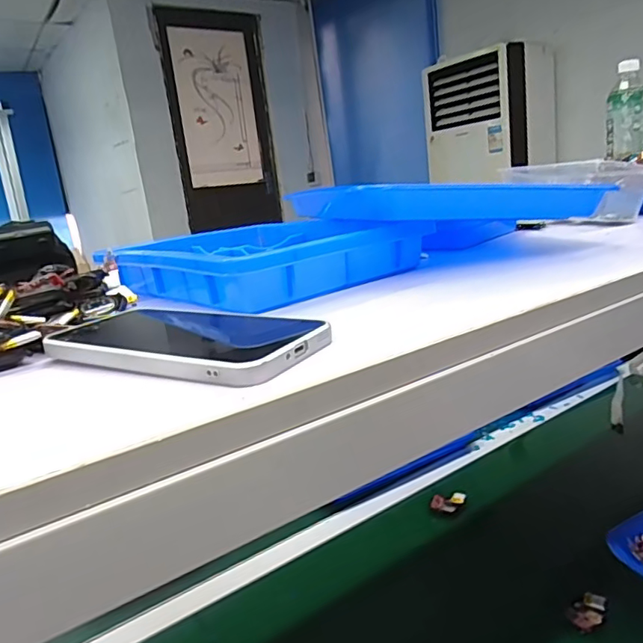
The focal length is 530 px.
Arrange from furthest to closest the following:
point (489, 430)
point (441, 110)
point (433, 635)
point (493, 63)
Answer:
point (441, 110) → point (493, 63) → point (489, 430) → point (433, 635)

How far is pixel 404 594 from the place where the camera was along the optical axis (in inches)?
27.17

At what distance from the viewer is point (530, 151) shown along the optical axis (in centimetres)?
214.2

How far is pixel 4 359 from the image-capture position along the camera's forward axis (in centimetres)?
30.9

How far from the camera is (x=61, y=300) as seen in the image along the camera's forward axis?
1.276ft

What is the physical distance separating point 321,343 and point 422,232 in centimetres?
23.6

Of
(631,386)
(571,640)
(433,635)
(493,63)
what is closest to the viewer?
(571,640)

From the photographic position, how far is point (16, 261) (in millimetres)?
849

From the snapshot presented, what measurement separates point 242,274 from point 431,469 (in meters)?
0.665

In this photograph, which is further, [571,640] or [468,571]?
[468,571]

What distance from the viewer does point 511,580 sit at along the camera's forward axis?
2.200 feet

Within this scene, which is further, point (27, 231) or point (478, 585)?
point (27, 231)

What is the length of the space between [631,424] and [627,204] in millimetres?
1352

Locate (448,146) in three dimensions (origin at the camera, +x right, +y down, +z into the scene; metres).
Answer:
(0.550, -0.757, 2.315)

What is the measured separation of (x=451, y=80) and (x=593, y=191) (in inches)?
81.45

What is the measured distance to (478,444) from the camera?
0.979 metres

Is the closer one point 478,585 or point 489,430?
point 478,585

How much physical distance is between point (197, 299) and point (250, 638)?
1.450ft

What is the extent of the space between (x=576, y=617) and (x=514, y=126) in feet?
6.356

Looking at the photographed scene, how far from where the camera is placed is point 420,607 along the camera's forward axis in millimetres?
671

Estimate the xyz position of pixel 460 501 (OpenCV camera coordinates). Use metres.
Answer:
(0.210, 0.271, 0.804)

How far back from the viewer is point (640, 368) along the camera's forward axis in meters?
1.186

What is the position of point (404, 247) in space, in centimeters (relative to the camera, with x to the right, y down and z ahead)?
(7.2, -6.4, 46.3)
